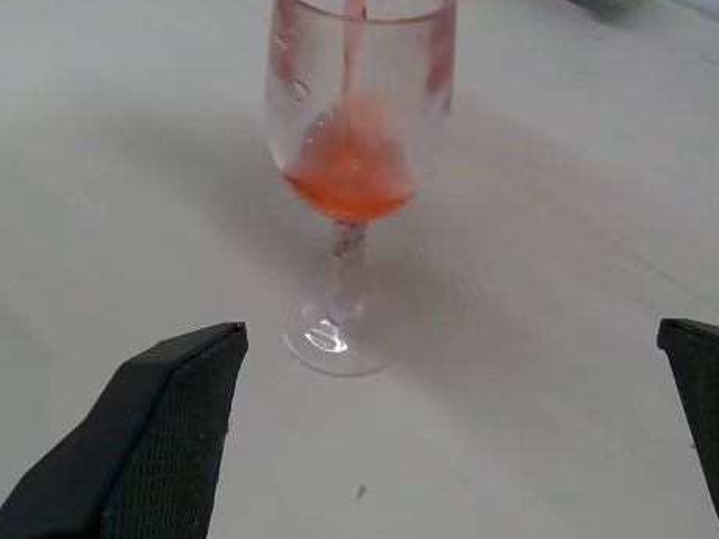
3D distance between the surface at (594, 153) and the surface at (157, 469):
17.0 in
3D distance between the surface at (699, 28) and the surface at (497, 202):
15.5 in
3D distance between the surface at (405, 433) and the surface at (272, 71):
6.3 in
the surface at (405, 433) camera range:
10.7 in
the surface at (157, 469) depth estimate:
2.7 in
